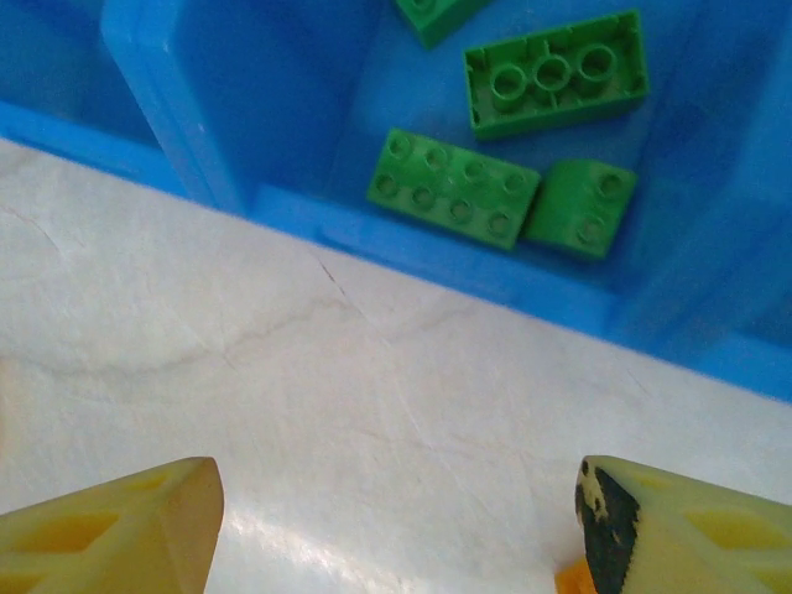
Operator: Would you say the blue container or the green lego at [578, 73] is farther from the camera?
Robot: It's the green lego.
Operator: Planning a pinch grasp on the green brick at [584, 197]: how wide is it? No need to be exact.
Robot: Best guess: 33 mm.
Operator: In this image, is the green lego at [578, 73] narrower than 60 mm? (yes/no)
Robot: yes
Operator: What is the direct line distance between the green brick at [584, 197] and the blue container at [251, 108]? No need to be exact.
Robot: 118 mm or so.
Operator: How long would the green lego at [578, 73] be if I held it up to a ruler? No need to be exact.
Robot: Somewhere around 64 mm.
